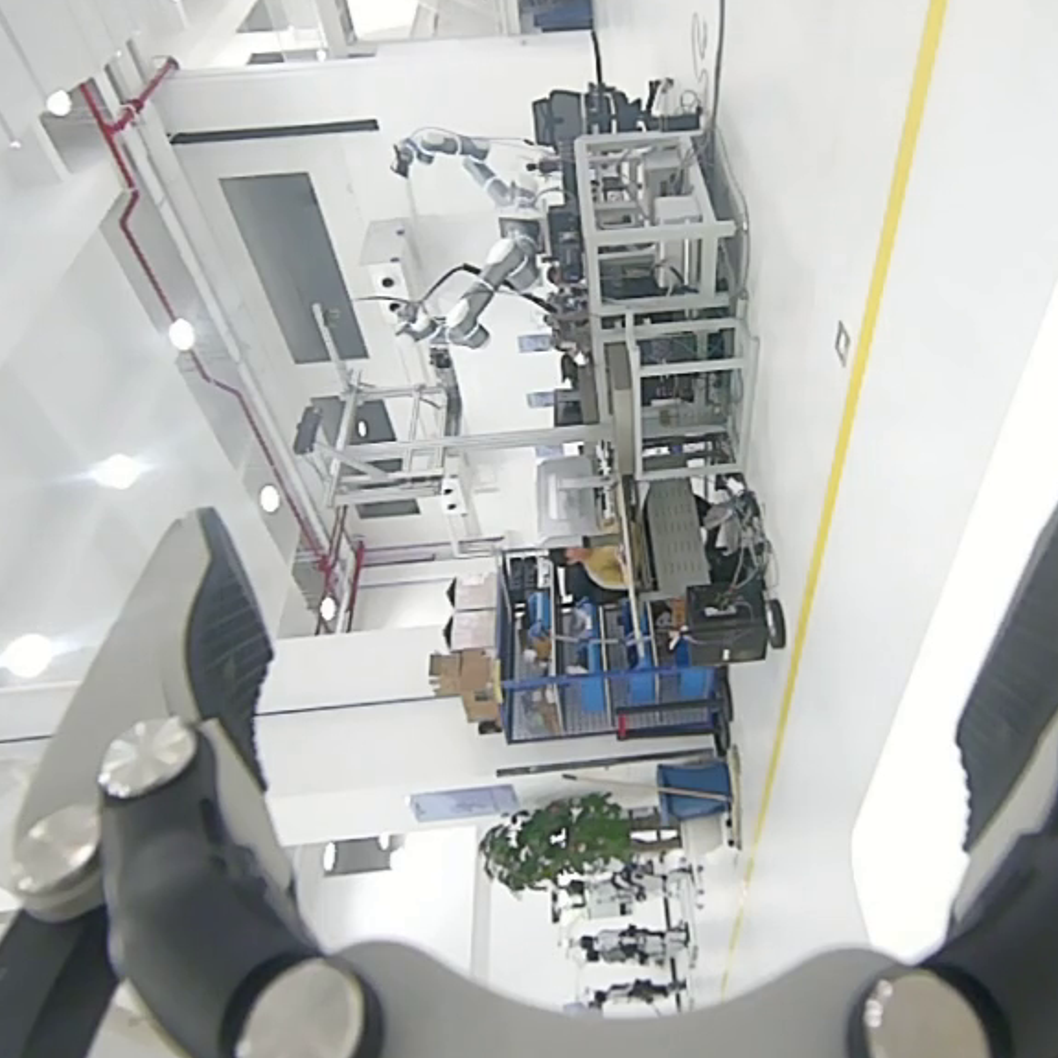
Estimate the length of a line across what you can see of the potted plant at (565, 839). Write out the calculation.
Actual span ≈ 116.5 cm
Edge pixels: (485, 865), (634, 817)
Span in pixels = √((634 − 485)² + (865 − 817)²) = 157 px
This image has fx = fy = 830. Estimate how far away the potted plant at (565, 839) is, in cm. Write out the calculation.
Depth = focal length × actual span / span in pixels = 830 × 116.5 / 157 = 615.9 cm
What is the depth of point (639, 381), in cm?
440.1
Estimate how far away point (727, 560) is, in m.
4.61
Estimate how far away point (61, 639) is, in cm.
565.7
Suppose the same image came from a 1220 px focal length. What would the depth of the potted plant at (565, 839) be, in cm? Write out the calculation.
Depth = focal length × actual span / span in pixels = 1220 × 116.5 / 157 = 905.3 cm
